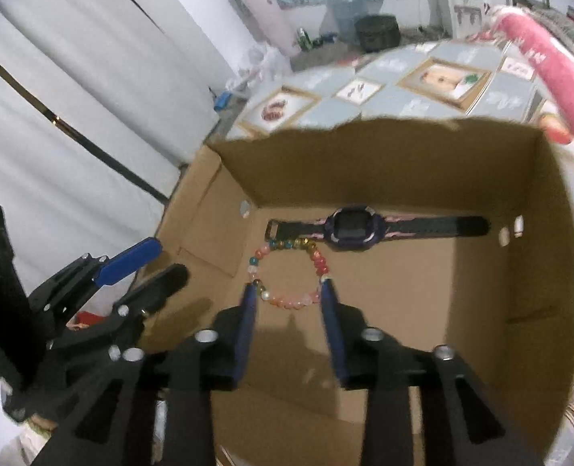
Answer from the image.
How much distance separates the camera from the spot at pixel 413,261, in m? around 0.20 m
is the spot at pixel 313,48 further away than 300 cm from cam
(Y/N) N
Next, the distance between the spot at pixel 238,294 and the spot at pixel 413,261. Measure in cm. around 19 cm
